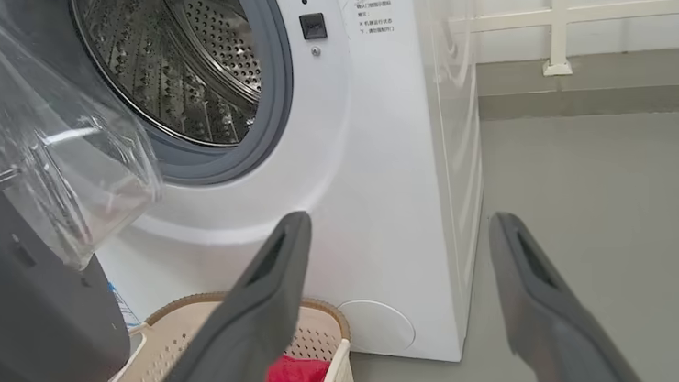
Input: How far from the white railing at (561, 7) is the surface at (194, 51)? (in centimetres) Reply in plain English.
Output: Straight-line distance, the surface at (194, 51) to the white railing at (561, 7): 94.8 centimetres.
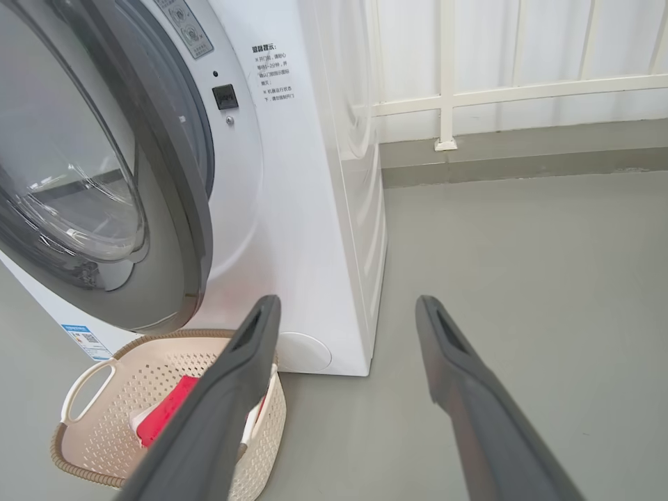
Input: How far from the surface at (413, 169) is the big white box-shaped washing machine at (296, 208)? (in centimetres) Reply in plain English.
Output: Straight-line distance, the big white box-shaped washing machine at (296, 208) to the surface at (413, 169): 89.4 centimetres.
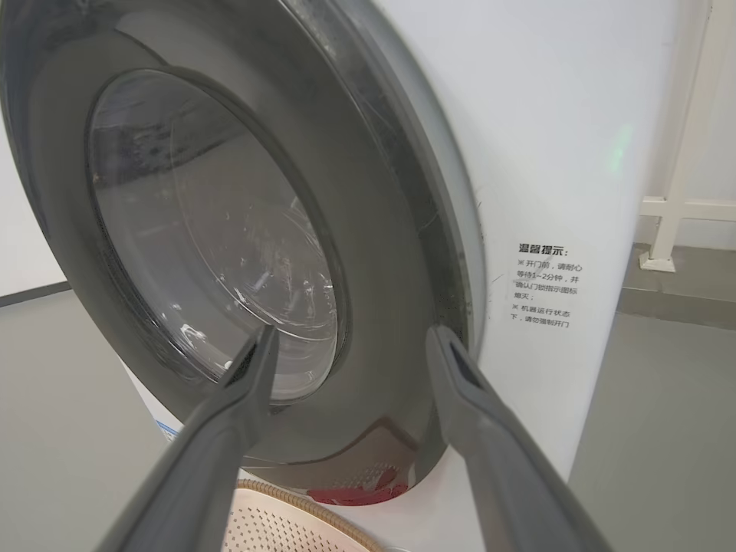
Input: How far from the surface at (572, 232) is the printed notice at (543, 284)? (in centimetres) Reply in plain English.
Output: Straight-line distance, the printed notice at (543, 284) to the surface at (572, 232): 3.1 centimetres.
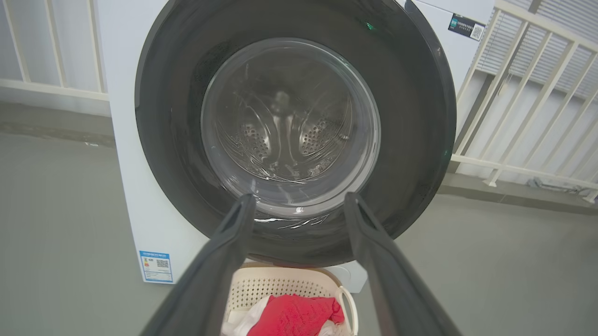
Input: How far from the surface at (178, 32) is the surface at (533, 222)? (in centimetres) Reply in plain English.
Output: Straight-line distance, the surface at (533, 222) to the surface at (178, 32): 205.6 centimetres.
